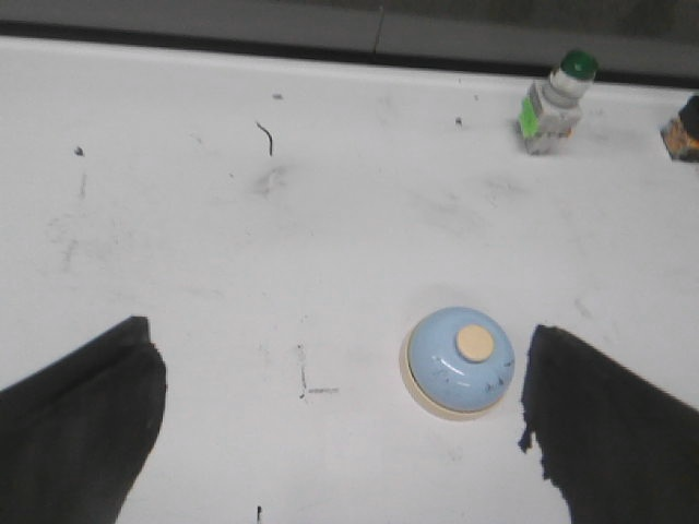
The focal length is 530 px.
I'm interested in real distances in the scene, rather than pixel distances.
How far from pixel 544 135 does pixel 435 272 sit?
0.465 feet

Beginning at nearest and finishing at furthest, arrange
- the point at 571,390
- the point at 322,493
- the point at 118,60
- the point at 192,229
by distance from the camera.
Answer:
the point at 571,390, the point at 322,493, the point at 192,229, the point at 118,60

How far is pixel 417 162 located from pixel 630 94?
226mm

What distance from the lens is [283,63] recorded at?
43.7 cm

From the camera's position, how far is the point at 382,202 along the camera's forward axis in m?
0.378

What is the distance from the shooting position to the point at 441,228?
373 millimetres

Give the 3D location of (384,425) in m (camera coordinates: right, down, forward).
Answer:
(0.019, 0.103, 0.296)

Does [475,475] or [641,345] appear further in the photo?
[641,345]

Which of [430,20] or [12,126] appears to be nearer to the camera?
[12,126]

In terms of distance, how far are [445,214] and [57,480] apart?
331 millimetres

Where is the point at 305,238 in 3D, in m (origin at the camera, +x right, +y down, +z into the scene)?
(-0.030, 0.001, 0.353)

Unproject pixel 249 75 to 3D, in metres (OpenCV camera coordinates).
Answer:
(-0.080, -0.128, 0.425)

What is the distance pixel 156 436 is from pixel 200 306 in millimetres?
233

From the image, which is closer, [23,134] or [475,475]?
[475,475]

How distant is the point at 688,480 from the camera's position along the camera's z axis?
0.217 feet

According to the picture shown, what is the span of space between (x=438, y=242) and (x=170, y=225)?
176 mm

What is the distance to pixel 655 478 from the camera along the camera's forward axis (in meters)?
0.070

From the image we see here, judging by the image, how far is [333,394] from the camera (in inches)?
11.82

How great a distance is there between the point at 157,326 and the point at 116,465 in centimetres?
23.9

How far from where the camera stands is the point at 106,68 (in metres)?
0.404

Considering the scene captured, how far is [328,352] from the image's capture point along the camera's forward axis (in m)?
0.313

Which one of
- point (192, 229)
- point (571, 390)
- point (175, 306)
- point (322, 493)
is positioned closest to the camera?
point (571, 390)

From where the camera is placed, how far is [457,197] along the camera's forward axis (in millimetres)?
390
